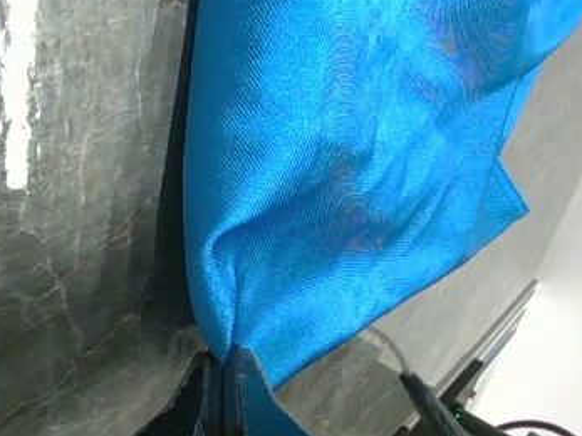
- From the camera, how far is the spot at pixel (119, 270)? Measure in centimeters.
- 12.9 cm
- If I'm looking through this camera, how far away is the spot at pixel (168, 235)? Measure in centimeters.
- 13.9 cm
- Say the depth of the spot at pixel (291, 301). Measure in centimeters.
- 16.6 cm
- Camera-to-spot at pixel (547, 359) range? Measure in centimeters.
- 82.4 cm
